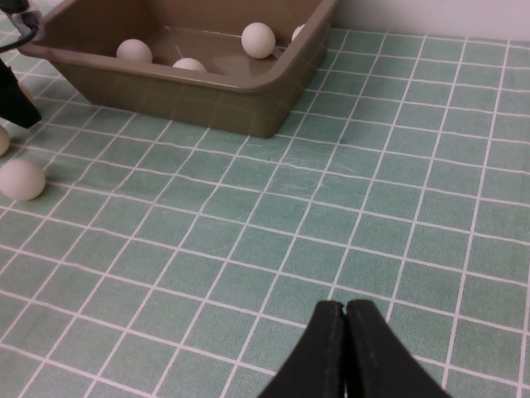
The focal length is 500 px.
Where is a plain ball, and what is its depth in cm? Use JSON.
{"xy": [21, 174], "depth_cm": 47.5}
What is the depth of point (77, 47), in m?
0.59
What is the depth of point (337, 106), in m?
0.55
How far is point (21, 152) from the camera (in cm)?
55.1
